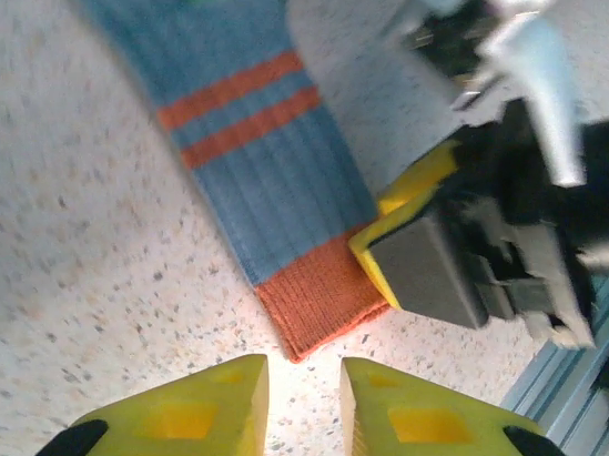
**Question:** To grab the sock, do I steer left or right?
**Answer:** left

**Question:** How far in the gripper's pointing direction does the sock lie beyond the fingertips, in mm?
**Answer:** 139mm

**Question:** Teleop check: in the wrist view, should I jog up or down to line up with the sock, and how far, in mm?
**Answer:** up 49mm

